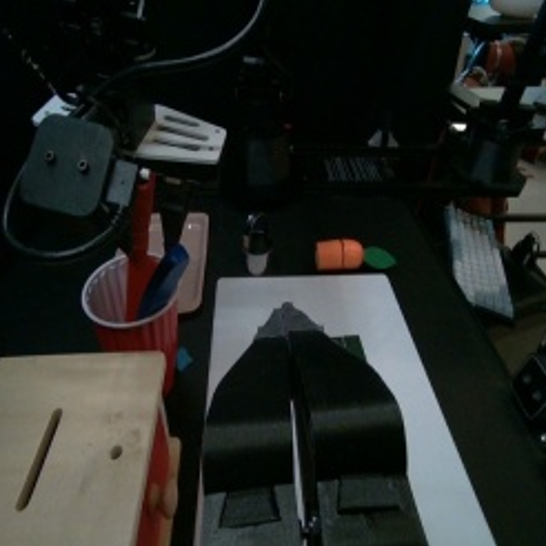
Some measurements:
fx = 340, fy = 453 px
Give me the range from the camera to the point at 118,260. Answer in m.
Maybe 0.391 m.
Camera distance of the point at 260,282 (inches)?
The camera is 21.6 in from the point at 260,282.
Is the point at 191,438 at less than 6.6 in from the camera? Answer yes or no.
no
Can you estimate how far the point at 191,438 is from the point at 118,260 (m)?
0.173 m or so.
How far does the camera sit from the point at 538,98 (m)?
I'd estimate 1.005 m.
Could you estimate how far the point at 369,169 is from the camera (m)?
Close to 0.827 m.
